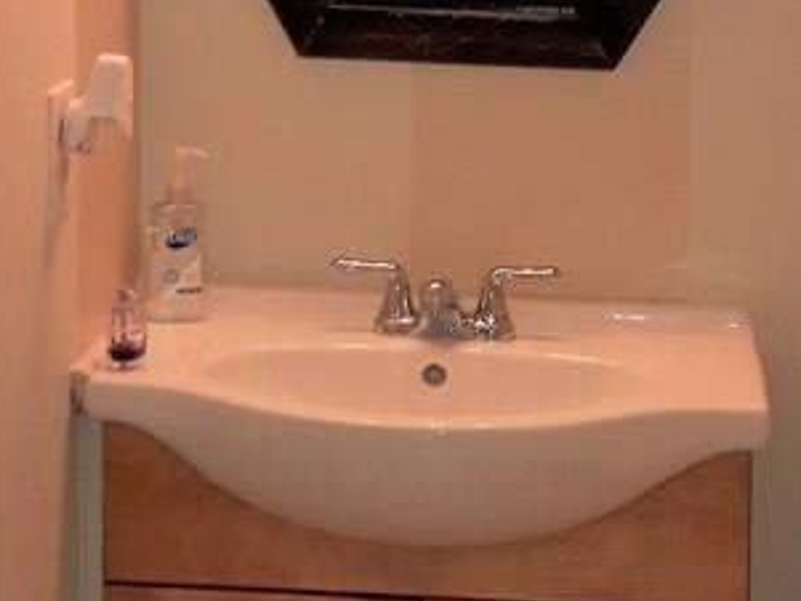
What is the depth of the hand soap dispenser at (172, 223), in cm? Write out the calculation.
Edges: (178, 148), (177, 319)
Real size ≈ 17.4 cm
Apparent size = √((178 - 177)² + (319 - 148)²) = 171 px
Focal length ≈ 2200 px
Distance = focal length · real size / apparent size = 2200 · 17.4 / 171 = 223.9 cm
